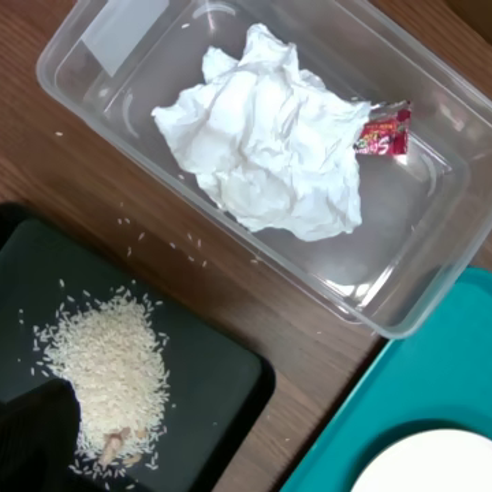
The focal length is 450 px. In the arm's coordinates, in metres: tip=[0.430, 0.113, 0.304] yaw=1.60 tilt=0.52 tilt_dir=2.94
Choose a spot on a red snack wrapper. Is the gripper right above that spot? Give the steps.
Red snack wrapper: at (383, 138)
Where the gripper would land: (246, 299)
Offset right in the image ≈ 0.117 m
Offset up in the image ≈ 0.146 m
Image right, in the arm's axes = (cos(yaw), sin(yaw)) = (cos(1.60), sin(1.60)) = (-0.029, 1.000)
Image up, in the arm's axes = (-sin(yaw), cos(yaw)) = (-1.000, -0.029)
Move = offset right × image right + offset up × image up = 0.117 × (-0.029, 1.000) + 0.146 × (-1.000, -0.029) = (-0.149, 0.113) m
Target = tip + move = (0.430, 0.113) + (-0.149, 0.113) = (0.281, 0.226) m
Distance to move = √((-0.149)² + 0.113²) = 0.187 m
Lined up (within 0.02 m)? 0.187 ≥ 0.02, so no
